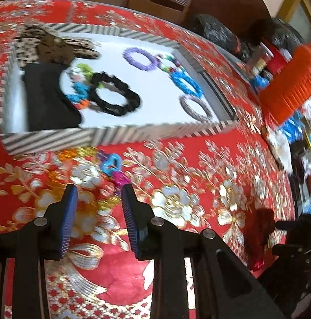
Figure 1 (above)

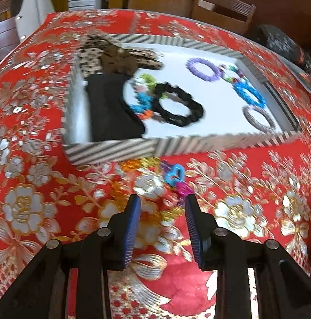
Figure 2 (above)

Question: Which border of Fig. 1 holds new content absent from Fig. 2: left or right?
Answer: right

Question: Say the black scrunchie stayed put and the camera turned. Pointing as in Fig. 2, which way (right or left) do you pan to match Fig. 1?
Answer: right

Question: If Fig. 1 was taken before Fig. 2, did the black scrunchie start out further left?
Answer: yes

